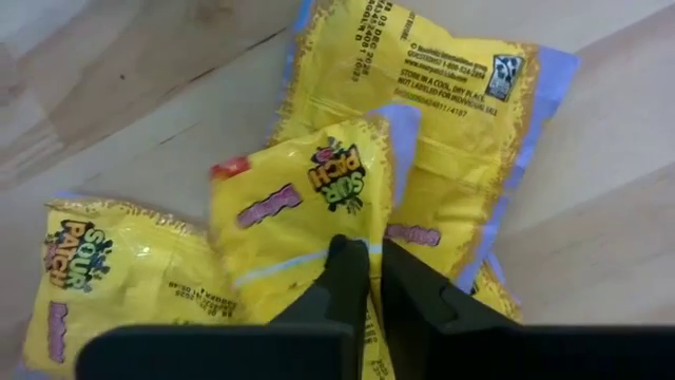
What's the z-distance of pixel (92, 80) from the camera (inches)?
I'd estimate 4.4 inches.
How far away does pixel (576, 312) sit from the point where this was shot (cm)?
I'd estimate 11.8 centimeters.
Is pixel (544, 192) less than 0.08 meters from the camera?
no
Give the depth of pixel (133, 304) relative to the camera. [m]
Close to 0.115 meters.
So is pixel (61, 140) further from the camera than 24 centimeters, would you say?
no
